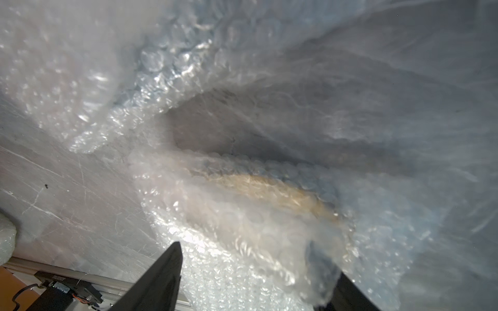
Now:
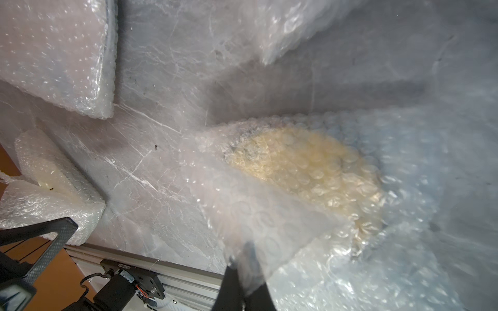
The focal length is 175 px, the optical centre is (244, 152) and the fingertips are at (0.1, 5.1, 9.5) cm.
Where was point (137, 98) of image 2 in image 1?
[11, 143]
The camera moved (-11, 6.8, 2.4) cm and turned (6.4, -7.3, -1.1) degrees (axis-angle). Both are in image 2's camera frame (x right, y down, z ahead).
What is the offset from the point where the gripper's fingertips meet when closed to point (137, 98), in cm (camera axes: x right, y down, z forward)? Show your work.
Same point in image 1: (11, 143)
Lens distortion: small
Corrected for the turn = (11, 143) rotated by (-6.4, 7.3, 1.1) degrees = (64, 159)
Parallax in x = 64 − 137 = -73 px
Pixels from centre = 64 − 244 = -180 px
Depth = (focal length × move right − pixels from centre × move ahead) / parallax = (175 × (-11) − (-180) × 2.4) / (-73) = (-1925 − (-432)) / (-73) = -1493 / (-73) = 20.5 cm
Right of the camera ≈ -12.6 cm
Down from the camera ≈ -5.8 cm
From the fingertips = (right, down, depth) − fingertips = (-12.6, -5.8, 20.5) − (0.1, 5.1, 9.5) = (-12.7, -10.9, 11.0) cm
If I closed now, would that point be between the fingertips? no
